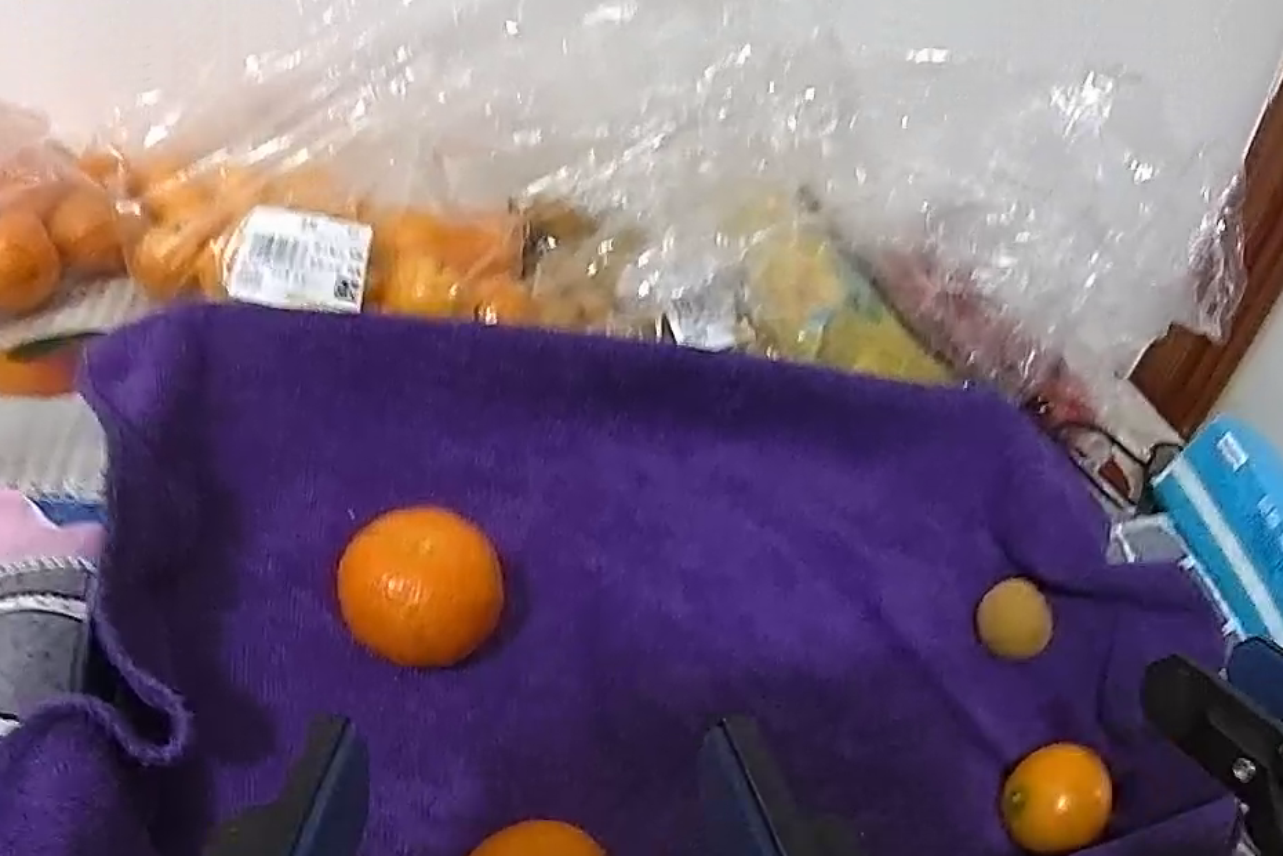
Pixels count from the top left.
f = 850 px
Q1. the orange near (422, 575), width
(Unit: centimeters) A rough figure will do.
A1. For the orange near (422, 575), the width is 4 cm.

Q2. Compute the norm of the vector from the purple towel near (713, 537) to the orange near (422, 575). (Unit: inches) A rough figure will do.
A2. The segment joining the purple towel near (713, 537) and the orange near (422, 575) has a length of 5 in.

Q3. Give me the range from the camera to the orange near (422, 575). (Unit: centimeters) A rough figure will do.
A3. Seen from the camera, the orange near (422, 575) lies at a depth of 20 cm.

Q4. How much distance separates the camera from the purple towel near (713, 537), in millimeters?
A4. The purple towel near (713, 537) sits 276 mm from the camera.

